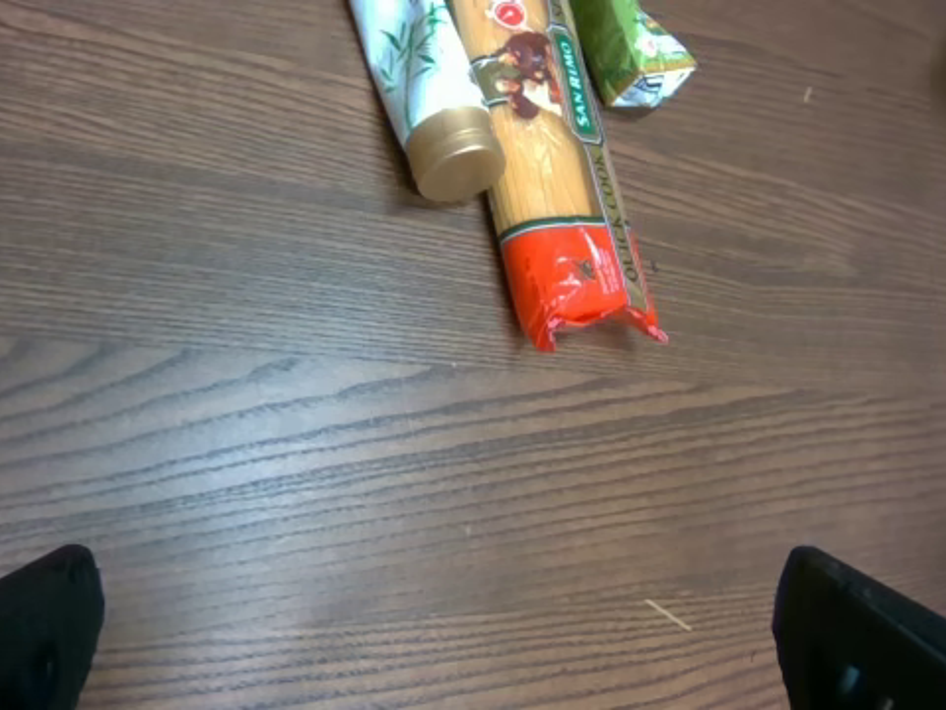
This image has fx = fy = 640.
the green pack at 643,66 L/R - right
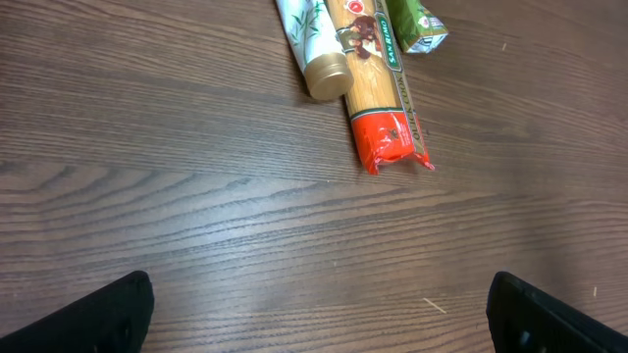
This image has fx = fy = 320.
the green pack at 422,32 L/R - right
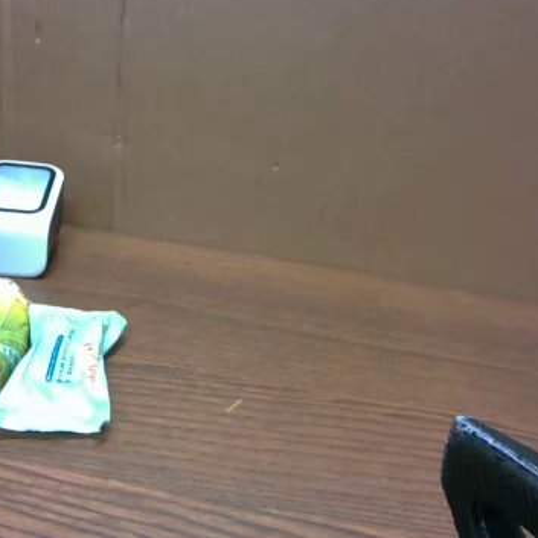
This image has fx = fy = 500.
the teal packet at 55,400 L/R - left
